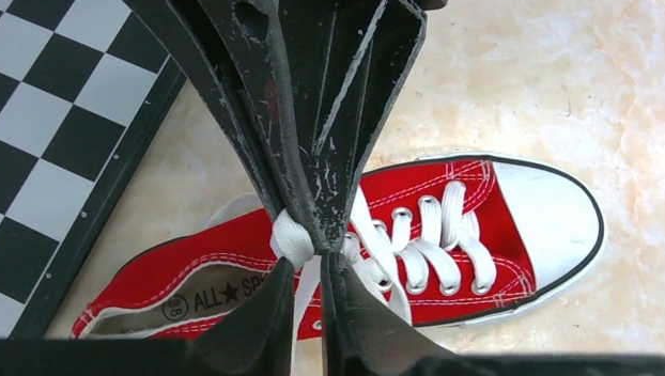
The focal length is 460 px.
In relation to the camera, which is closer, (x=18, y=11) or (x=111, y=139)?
(x=111, y=139)

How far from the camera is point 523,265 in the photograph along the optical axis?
0.214 meters

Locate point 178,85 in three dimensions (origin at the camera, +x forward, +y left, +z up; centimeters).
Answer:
(26.5, 9.0, 5.9)

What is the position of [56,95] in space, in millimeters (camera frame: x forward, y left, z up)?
(258, 159, 53)

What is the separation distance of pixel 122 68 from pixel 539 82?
0.823 ft

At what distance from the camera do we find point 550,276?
21.7 centimetres

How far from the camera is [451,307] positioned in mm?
211

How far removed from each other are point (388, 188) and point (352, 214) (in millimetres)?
69

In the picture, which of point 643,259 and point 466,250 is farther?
point 643,259

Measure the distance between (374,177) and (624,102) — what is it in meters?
0.172

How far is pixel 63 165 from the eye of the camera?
0.247 m

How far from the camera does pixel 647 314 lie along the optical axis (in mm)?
254

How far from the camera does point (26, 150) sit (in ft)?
0.816

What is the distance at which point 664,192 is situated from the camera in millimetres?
274

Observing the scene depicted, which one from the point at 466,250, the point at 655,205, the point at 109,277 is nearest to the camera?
the point at 466,250

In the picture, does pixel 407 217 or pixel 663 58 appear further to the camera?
pixel 663 58

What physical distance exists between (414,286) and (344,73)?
10.7 cm

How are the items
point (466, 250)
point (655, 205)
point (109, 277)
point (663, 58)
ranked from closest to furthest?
point (466, 250)
point (109, 277)
point (655, 205)
point (663, 58)

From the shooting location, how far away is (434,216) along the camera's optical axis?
0.215 m

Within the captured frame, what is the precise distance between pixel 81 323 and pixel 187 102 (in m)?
0.151

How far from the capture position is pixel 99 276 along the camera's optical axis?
251mm

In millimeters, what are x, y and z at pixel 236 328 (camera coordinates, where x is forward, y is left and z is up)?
(82, 17, -26)

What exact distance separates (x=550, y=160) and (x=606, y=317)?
0.092 meters
